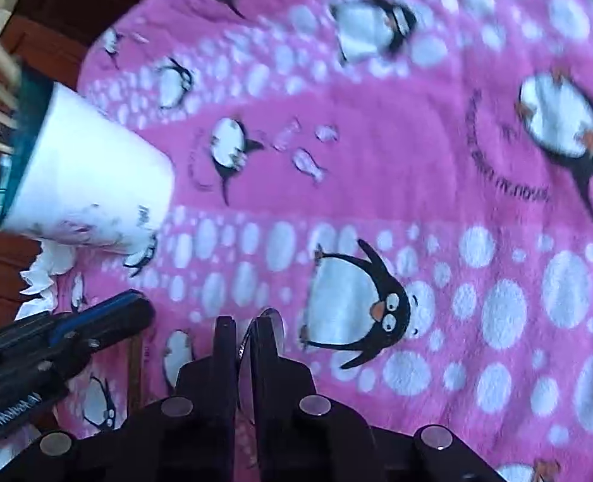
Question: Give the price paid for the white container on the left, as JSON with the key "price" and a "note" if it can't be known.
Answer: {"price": null, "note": "The photo can't show what the container cost."}

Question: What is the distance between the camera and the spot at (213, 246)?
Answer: 228 mm

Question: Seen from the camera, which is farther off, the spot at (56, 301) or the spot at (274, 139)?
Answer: the spot at (56, 301)

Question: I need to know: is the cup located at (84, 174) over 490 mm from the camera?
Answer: nope

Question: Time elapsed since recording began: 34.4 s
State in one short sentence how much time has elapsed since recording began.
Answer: 34.4 seconds have elapsed since recording began.

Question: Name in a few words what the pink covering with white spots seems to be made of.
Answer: Soft, fleecy fabric

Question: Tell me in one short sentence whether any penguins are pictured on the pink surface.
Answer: Yes, there are penguins pictured on the pink surface.

